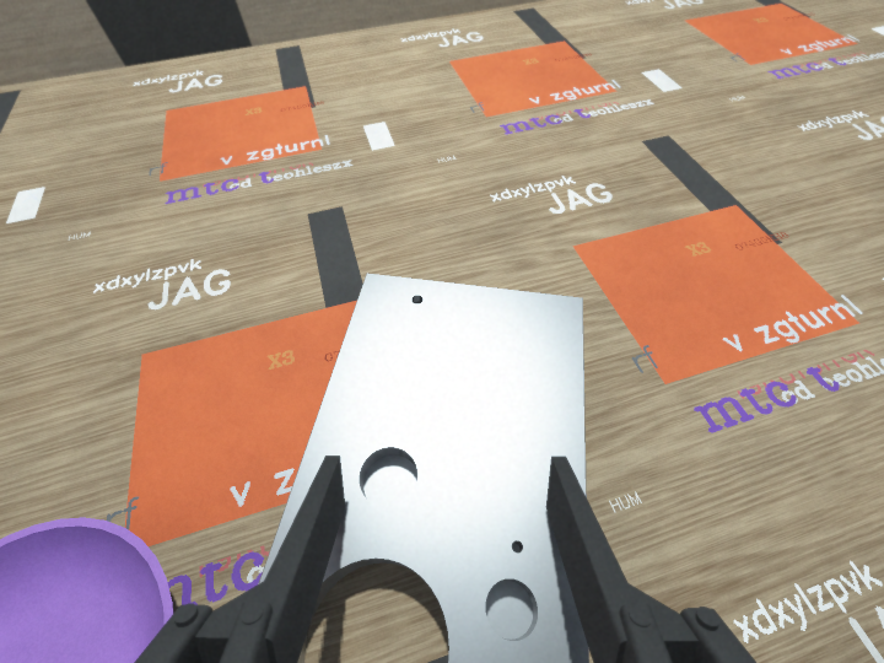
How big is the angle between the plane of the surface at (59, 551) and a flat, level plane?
45 deg.
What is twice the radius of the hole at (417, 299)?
0.2 inches.
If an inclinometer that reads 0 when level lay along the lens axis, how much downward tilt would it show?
56 deg.
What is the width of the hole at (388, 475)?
0.9 inches.
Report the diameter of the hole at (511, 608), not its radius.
0.7 inches.
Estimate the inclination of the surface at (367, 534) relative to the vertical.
90 deg.
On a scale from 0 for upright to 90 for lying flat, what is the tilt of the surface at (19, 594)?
56 deg.
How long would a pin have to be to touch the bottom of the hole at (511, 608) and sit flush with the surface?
0.4 inches.
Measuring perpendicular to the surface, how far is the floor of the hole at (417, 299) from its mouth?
0.2 inches.
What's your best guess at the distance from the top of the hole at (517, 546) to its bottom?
0.3 inches.
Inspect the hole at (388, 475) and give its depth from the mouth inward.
0.4 inches.
